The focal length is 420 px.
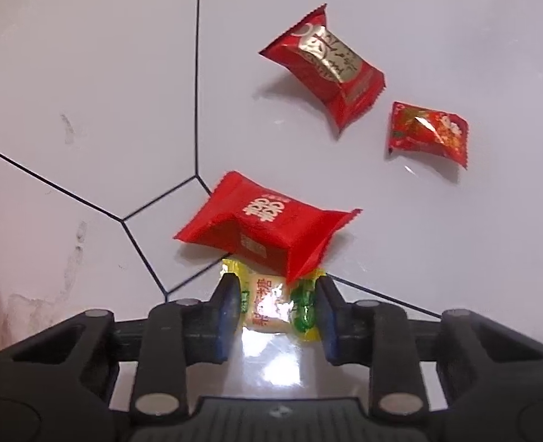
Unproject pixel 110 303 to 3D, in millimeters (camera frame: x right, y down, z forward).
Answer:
(-74, 39, 181)

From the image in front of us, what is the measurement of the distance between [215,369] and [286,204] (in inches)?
3.03

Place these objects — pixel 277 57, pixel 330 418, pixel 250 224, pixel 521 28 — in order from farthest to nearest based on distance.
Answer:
pixel 521 28
pixel 277 57
pixel 250 224
pixel 330 418

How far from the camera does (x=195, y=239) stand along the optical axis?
0.571 ft

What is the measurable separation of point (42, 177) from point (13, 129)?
0.048 meters

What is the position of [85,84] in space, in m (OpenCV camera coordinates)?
(-0.119, -0.084, 0.236)

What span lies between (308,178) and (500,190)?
11.0cm

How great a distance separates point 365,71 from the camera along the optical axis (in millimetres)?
212

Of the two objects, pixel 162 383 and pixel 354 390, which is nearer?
pixel 162 383

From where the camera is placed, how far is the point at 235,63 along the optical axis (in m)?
0.243

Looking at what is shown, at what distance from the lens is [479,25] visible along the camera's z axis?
0.272 m

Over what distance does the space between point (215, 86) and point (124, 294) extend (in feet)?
0.424

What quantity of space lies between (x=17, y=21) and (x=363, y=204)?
306 millimetres

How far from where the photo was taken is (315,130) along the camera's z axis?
0.732 ft

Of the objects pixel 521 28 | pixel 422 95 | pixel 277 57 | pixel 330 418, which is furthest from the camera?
pixel 521 28

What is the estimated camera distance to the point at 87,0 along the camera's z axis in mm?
275

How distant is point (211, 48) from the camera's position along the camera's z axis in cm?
24.9

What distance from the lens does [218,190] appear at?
191mm

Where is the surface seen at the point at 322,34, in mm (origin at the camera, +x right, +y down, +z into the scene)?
(27, -99, 205)

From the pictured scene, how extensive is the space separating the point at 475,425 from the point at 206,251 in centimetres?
15.4

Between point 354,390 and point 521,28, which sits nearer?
point 354,390

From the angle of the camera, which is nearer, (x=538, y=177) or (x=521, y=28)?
(x=538, y=177)

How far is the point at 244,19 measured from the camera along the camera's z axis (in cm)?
26.2
